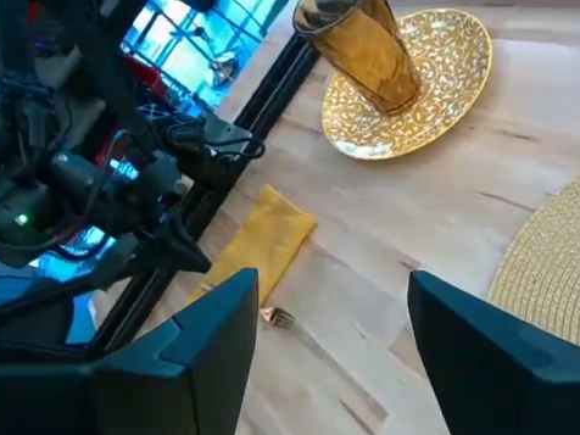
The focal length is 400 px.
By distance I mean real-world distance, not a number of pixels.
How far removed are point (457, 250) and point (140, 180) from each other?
32.4cm

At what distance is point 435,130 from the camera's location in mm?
425

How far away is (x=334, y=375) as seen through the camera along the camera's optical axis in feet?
1.293

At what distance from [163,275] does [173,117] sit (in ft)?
0.801

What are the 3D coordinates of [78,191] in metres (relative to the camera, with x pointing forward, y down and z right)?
(0.409, -0.026, -0.217)

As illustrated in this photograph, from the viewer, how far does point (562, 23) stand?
394 millimetres

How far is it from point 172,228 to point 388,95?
29.3 cm

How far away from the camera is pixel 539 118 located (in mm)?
371

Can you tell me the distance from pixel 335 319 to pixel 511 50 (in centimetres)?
34.7

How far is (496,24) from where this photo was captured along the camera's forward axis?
0.444 meters

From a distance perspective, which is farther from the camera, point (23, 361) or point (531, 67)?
point (23, 361)

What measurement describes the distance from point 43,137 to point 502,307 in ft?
1.507

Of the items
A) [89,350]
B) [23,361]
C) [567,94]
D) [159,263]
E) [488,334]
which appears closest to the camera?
[488,334]

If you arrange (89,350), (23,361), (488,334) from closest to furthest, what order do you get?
(488,334)
(23,361)
(89,350)

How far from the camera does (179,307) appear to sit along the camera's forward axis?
0.594 meters

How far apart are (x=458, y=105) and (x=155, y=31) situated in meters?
3.110

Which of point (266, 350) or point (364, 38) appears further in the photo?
point (266, 350)

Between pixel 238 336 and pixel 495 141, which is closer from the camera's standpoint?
pixel 238 336

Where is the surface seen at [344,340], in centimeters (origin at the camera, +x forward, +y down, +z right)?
(40.3, 12.6, 5.6)

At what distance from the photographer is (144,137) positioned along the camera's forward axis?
0.512 m

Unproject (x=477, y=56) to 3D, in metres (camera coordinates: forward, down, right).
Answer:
(0.426, -0.176, 0.205)

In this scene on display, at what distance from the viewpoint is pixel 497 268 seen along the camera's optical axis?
0.340 m

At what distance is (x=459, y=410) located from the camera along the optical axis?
78mm
